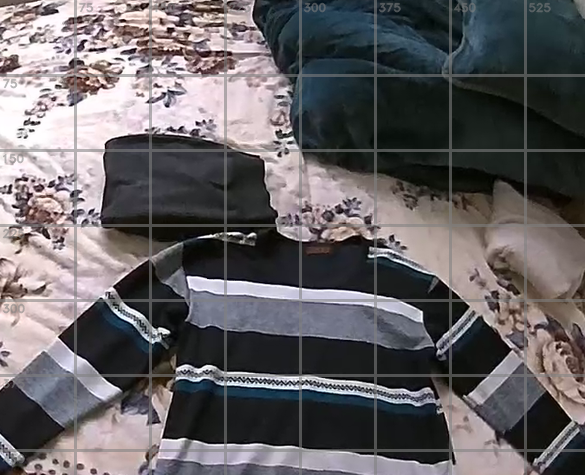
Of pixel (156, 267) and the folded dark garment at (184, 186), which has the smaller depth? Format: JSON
{"answer": "pixel (156, 267)"}
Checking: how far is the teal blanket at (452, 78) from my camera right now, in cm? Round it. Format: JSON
{"answer_cm": 88}
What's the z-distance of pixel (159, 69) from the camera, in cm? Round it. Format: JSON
{"answer_cm": 118}
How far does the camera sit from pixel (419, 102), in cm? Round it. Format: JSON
{"answer_cm": 92}
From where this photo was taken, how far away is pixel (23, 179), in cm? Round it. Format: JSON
{"answer_cm": 88}
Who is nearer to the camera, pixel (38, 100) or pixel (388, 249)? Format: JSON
{"answer": "pixel (388, 249)"}
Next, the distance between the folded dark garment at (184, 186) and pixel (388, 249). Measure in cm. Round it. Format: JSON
{"answer_cm": 35}
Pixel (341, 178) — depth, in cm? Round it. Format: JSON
{"answer_cm": 99}
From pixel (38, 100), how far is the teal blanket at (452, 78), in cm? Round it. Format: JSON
{"answer_cm": 86}
